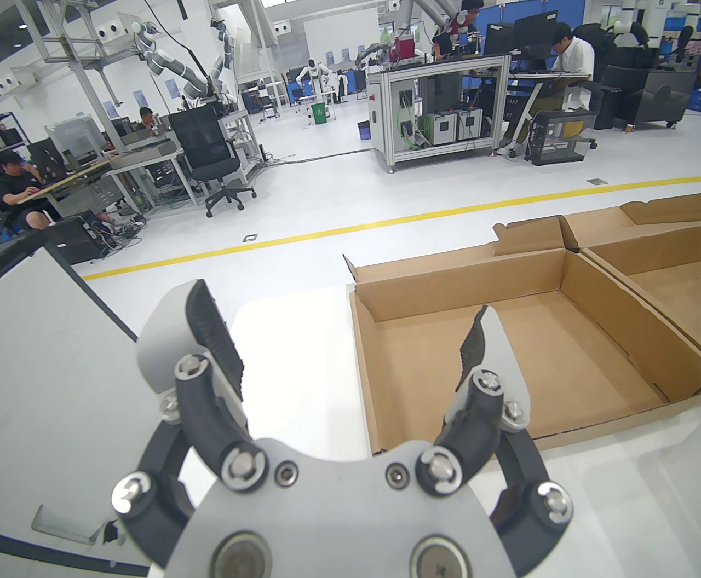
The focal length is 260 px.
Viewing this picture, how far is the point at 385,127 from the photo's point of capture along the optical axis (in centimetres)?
266.9

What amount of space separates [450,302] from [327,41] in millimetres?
6799

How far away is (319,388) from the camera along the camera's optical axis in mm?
338

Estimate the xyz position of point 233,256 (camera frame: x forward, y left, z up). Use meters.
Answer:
(2.135, 0.888, 0.299)

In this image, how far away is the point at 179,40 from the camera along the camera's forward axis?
3.522 m

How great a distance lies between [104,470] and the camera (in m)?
0.395

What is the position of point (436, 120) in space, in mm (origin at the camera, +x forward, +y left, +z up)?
(2638, -981, 1788)

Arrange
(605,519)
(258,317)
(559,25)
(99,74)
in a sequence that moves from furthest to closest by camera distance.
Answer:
(99,74) > (559,25) > (258,317) > (605,519)

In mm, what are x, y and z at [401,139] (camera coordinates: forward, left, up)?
(2830, -657, 1681)

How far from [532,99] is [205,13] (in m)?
4.554

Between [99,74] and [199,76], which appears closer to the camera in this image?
[199,76]

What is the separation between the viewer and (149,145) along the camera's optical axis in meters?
3.326

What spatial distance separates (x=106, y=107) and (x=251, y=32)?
3019mm

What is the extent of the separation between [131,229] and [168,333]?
12.719 ft

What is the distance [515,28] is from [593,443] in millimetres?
3740

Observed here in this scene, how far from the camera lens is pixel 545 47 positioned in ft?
6.919

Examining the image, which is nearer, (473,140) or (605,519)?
(605,519)

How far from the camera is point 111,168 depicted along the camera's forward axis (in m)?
3.211

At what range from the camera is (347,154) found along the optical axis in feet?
12.120

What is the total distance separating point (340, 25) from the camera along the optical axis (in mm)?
4717

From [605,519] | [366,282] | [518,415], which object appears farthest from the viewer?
[366,282]

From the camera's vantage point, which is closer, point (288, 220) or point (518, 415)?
point (518, 415)

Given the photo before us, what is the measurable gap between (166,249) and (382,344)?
279.2cm
